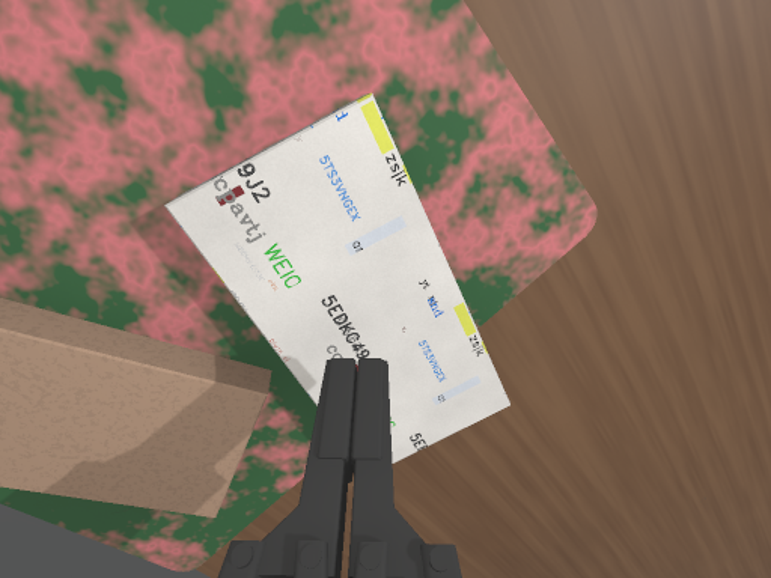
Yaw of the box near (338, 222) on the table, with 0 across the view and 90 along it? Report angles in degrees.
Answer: 64 degrees
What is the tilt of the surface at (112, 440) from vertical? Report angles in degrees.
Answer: 90 degrees
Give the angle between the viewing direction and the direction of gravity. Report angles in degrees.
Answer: 26 degrees
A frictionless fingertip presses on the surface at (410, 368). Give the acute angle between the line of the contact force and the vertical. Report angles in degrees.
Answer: 0 degrees
